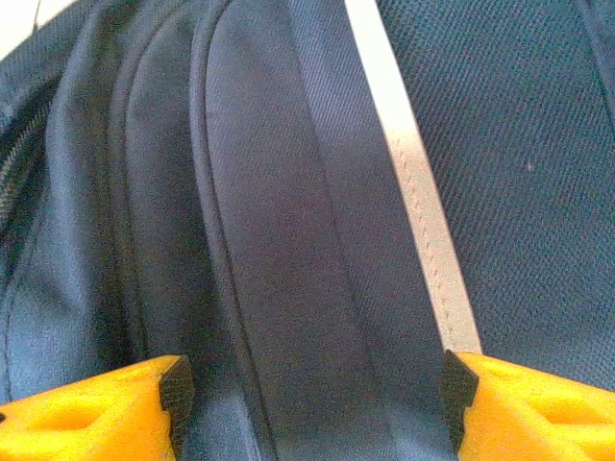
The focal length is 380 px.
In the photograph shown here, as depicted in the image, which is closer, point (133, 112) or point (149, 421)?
point (149, 421)

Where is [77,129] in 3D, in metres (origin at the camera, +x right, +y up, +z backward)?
(-0.067, 0.031, -0.110)

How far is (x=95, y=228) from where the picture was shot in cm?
10.8

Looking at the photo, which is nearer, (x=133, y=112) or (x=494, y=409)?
(x=494, y=409)

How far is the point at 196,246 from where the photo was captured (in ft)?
0.37

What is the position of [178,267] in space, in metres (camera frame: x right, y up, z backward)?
(-0.038, -0.010, -0.112)

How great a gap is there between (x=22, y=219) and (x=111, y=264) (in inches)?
1.37

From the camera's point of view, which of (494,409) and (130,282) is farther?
(130,282)

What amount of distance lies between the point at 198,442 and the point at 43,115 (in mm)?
111

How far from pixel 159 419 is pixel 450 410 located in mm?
65

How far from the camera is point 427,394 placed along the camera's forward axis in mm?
102

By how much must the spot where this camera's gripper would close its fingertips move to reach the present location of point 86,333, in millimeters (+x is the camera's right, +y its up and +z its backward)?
(-61, 8, -7)

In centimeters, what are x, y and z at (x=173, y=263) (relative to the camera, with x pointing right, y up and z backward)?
(-4.0, -0.9, -11.2)

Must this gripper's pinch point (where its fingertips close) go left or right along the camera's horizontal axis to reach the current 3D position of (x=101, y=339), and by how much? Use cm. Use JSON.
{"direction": "left", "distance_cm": 5.8}

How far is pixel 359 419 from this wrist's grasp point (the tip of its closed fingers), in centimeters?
2.5

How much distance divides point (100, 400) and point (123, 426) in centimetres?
1.1

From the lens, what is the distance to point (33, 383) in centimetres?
9.8

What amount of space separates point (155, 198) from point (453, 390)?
0.10 meters

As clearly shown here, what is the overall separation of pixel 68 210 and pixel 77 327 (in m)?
0.03

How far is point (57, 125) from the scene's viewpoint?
0.11m

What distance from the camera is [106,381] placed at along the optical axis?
7.5 centimetres

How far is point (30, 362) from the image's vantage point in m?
0.10

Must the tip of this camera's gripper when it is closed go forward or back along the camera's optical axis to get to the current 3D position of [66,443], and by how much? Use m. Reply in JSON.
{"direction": "back", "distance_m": 0.037}

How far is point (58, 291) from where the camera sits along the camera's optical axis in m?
0.10

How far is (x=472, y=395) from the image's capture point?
0.07 m
